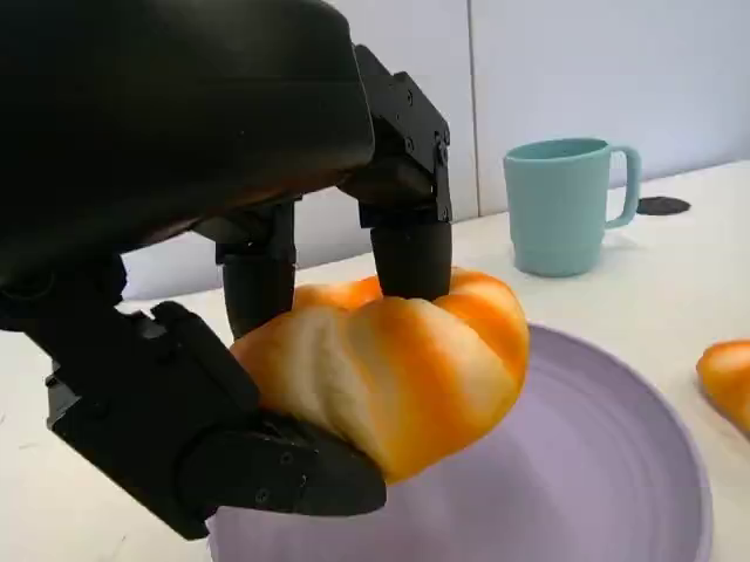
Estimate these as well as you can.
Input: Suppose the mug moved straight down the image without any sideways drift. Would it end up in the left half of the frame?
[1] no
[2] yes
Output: [1]
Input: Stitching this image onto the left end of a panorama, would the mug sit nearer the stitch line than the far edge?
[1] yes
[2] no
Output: [1]
